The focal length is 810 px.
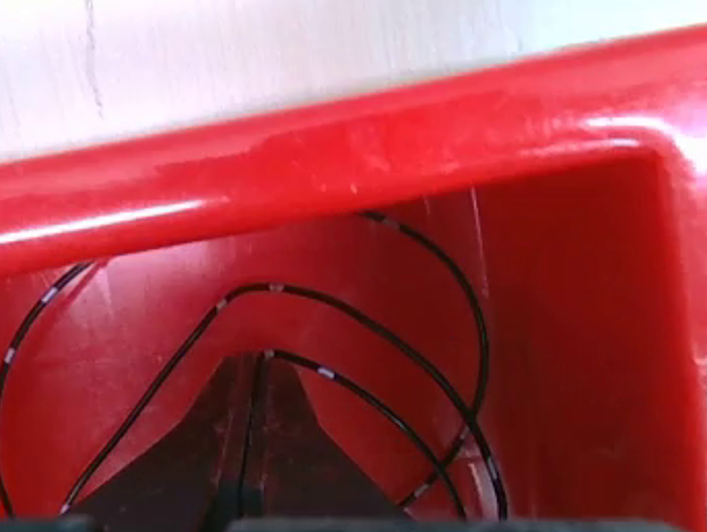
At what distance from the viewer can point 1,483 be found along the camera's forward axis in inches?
5.83

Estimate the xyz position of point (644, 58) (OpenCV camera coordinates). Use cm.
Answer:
(2.5, -1.8, 7.2)

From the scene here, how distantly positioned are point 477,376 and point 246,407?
2.13 inches

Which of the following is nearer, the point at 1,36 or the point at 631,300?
the point at 631,300

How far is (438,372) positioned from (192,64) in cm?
7.1

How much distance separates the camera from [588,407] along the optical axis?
10.7cm

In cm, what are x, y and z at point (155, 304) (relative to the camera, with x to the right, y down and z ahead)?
(-3.7, 0.7, 14.6)

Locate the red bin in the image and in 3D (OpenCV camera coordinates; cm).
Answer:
(246,174), at (-1.0, -0.8, 7.3)

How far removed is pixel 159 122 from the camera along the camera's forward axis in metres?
0.14

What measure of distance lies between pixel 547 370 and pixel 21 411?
0.10 m

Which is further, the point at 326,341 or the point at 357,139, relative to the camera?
the point at 326,341

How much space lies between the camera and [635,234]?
8.2cm

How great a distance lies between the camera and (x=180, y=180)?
2.86 inches

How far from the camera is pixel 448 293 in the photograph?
150mm

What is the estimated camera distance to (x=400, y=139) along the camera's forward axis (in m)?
0.07

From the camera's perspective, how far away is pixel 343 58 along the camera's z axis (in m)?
0.14

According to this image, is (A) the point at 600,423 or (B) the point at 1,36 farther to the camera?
(B) the point at 1,36

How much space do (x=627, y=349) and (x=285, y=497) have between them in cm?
4.0
